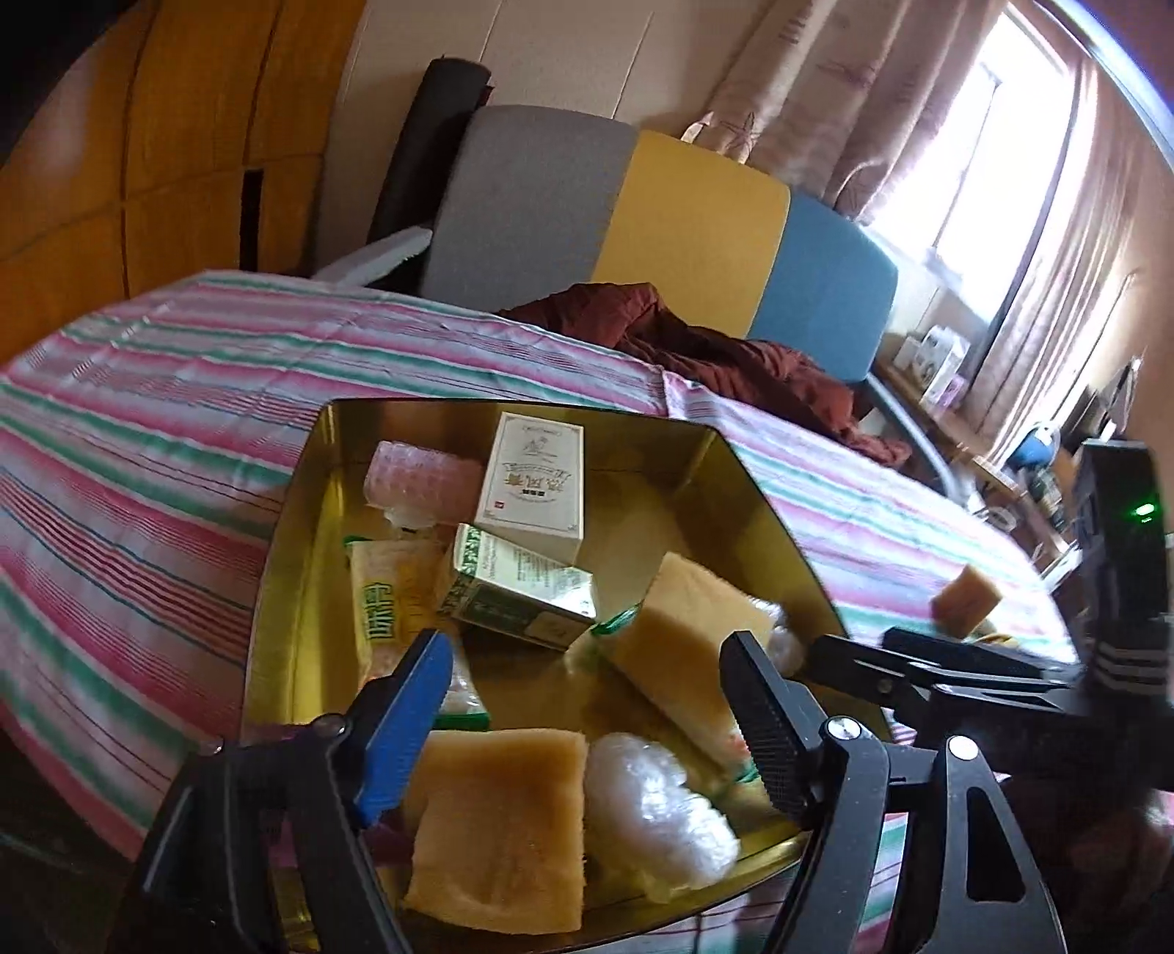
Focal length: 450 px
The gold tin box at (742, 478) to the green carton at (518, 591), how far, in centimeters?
roughly 18.6 cm
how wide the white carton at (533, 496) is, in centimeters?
roughly 5.3 cm
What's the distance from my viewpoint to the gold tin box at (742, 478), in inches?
roughly 11.8 in
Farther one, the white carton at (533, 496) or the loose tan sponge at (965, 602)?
the loose tan sponge
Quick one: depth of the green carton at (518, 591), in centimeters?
roughly 19.0 cm
